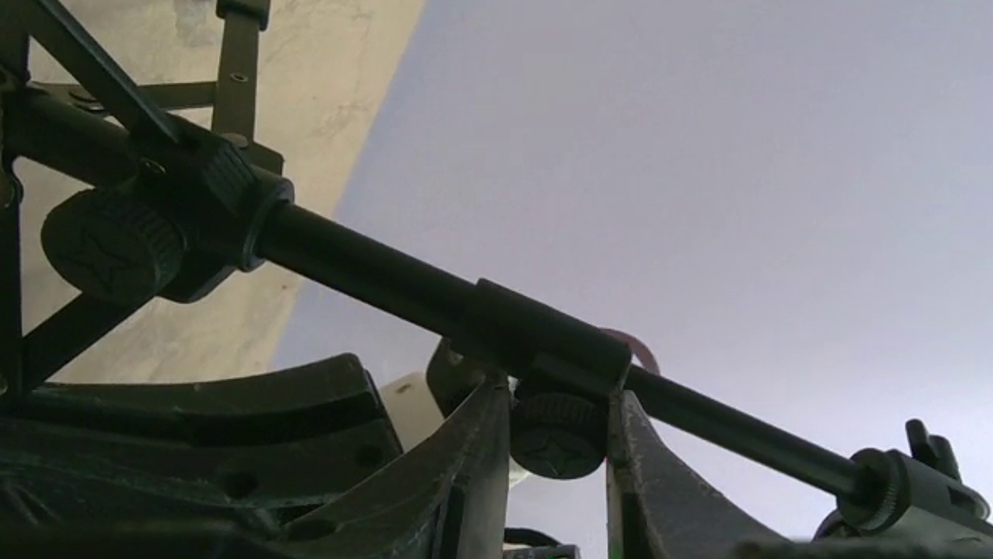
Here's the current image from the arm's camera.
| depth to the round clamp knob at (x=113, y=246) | 13.0 centimetres |
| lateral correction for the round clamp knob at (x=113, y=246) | Left |
